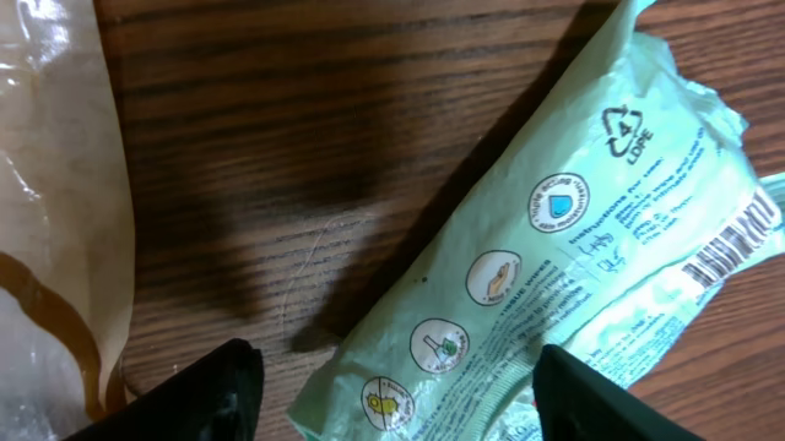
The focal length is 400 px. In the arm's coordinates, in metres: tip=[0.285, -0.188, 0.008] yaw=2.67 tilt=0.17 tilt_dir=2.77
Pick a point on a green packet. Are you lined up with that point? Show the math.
Green packet: pixel (590, 245)
Spot straight below the gripper: (389, 362)
Offset right in the image ≈ 0.043 m
Offset up in the image ≈ 0.031 m
Image right, in the arm's axes = (cos(yaw), sin(yaw)) = (cos(2.67), sin(2.67)) = (-0.891, 0.454)
Image up, in the arm's axes = (-sin(yaw), cos(yaw)) = (-0.454, -0.891)
Move = offset right × image right + offset up × image up = 0.043 × (-0.891, 0.454) + 0.031 × (-0.454, -0.891) = (-0.052, -0.008) m
Target = tip + move = (0.285, -0.188) + (-0.052, -0.008) = (0.233, -0.196) m
Distance to move = √((-0.052)² + (-0.008)²) = 0.053 m
Lined up (within 0.02 m)? 0.053 ≥ 0.02, so no
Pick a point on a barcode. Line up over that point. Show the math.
Barcode: pixel (740, 239)
Spot straight below the gripper: (389, 362)
Offset right in the image ≈ 0.079 m
Offset up in the image ≈ 0.030 m
Image right, in the arm's axes = (cos(yaw), sin(yaw)) = (cos(2.67), sin(2.67)) = (-0.891, 0.454)
Image up, in the arm's axes = (-sin(yaw), cos(yaw)) = (-0.454, -0.891)
Move = offset right × image right + offset up × image up = 0.079 × (-0.891, 0.454) + 0.030 × (-0.454, -0.891) = (-0.084, 0.009) m
Target = tip + move = (0.285, -0.188) + (-0.084, 0.009) = (0.201, -0.179) m
Distance to move = √((-0.084)² + 0.009²) = 0.084 m
Lined up already (within 0.02 m)? 0.084 ≥ 0.02, so no
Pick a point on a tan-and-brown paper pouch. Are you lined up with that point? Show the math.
Tan-and-brown paper pouch: pixel (66, 214)
Spot straight below the gripper: (389, 362)
Offset right in the image ≈ -0.064 m
Offset up in the image ≈ 0.038 m
Image right, in the arm's axes = (cos(yaw), sin(yaw)) = (cos(2.67), sin(2.67)) = (-0.891, 0.454)
Image up, in the arm's axes = (-sin(yaw), cos(yaw)) = (-0.454, -0.891)
Move = offset right × image right + offset up × image up = -0.064 × (-0.891, 0.454) + 0.038 × (-0.454, -0.891) = (0.040, -0.063) m
Target = tip + move = (0.285, -0.188) + (0.040, -0.063) = (0.325, -0.251) m
Distance to move = √(0.040² + (-0.063)²) = 0.075 m
Lined up (within 0.02 m)? 0.075 ≥ 0.02, so no
